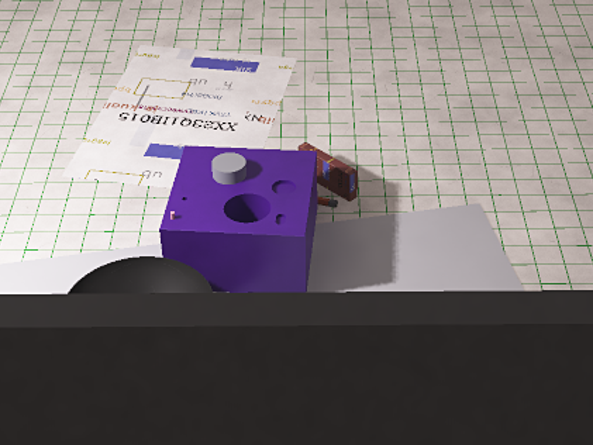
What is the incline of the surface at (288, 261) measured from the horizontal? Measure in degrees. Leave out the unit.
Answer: 90
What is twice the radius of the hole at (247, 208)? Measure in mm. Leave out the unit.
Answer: 45
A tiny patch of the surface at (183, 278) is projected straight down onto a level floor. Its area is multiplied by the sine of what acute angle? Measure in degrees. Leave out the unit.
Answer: 31
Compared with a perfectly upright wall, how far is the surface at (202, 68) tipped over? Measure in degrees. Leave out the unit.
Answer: 90
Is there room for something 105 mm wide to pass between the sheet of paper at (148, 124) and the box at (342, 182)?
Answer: No
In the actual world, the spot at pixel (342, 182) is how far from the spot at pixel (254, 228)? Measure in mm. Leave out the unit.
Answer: 178
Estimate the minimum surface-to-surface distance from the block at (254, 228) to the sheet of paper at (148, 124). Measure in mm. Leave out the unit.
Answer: 18
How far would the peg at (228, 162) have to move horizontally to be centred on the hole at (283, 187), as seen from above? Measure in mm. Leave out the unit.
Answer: 58
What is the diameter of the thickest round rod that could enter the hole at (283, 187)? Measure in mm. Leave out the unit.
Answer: 24
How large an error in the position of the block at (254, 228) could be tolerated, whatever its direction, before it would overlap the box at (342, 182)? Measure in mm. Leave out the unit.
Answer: 33
